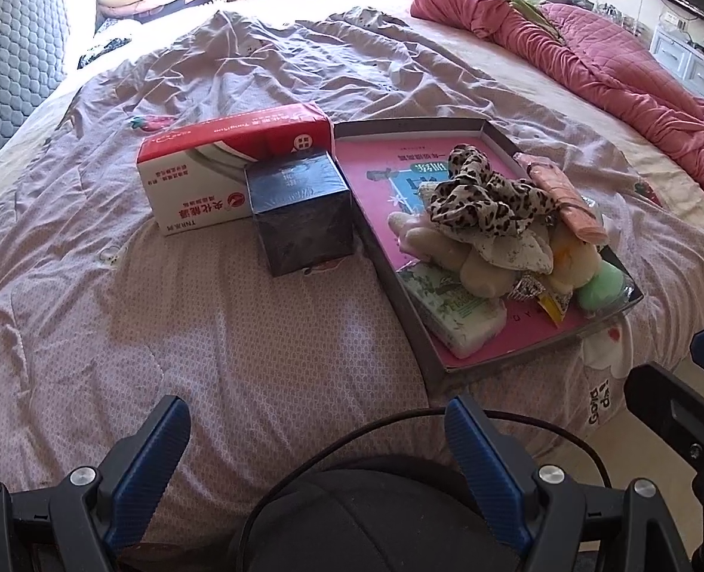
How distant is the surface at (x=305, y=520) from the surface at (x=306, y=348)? 0.119 m.
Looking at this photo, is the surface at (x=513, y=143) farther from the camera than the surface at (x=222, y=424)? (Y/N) Y.
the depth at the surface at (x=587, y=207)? 0.235 m.
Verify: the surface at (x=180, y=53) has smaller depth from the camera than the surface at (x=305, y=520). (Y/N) N.
